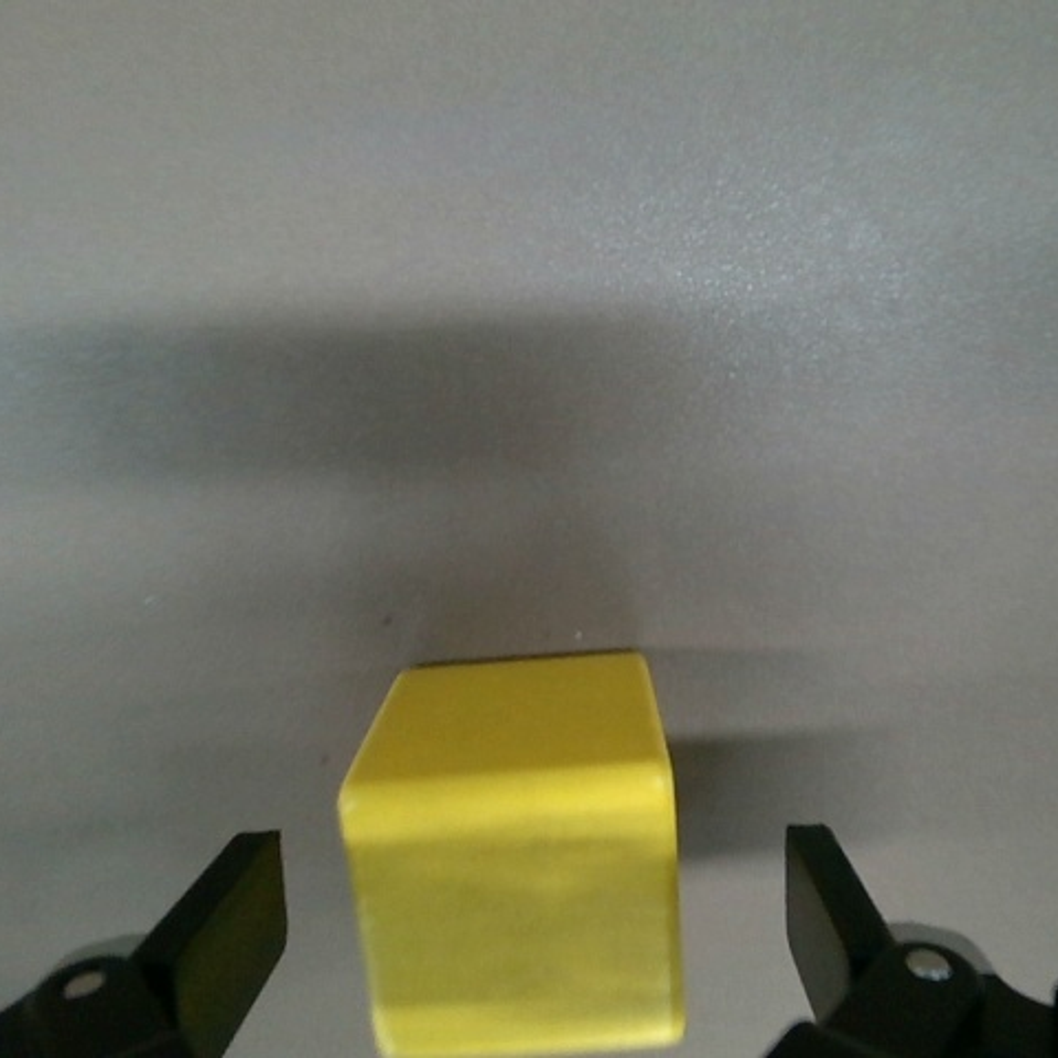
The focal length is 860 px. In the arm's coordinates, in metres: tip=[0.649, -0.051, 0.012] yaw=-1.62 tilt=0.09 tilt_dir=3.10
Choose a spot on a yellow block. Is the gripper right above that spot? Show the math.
Yellow block: pixel (516, 876)
Spot straight below the gripper: (535, 842)
Error right in the image ≈ -0.001 m
Error up in the image ≈ 0.015 m (measured in the arm's xy plane; from this camera angle, the point appears below the landing spot)
Image right, in the arm's axes = (cos(yaw), sin(yaw)) = (cos(-1.62), sin(-1.62)) = (-0.049, -0.999)
Image up, in the arm's axes = (-sin(yaw), cos(yaw)) = (0.999, -0.049)
Move = error right × image right + error up × image up = -0.001 × (-0.049, -0.999) + 0.015 × (0.999, -0.049) = (0.015, 0.000) m
New position = tip + move = (0.649, -0.051) + (0.015, 0.000) = (0.664, -0.051) m
Length of the move = √(0.015² + 0.000²) = 0.015 m
Lined up (within 0.02 m)? 0.015 < 0.02, so yes
